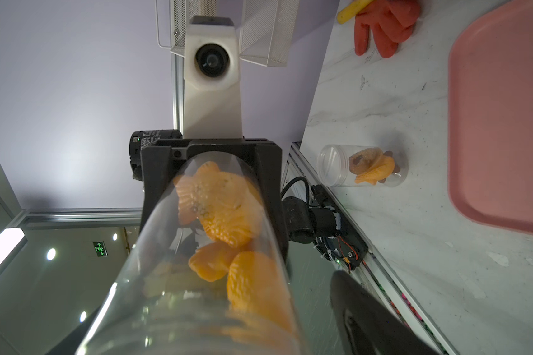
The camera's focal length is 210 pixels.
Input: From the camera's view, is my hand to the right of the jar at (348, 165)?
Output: no
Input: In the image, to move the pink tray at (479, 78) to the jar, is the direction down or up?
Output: down
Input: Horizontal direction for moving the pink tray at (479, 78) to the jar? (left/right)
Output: left
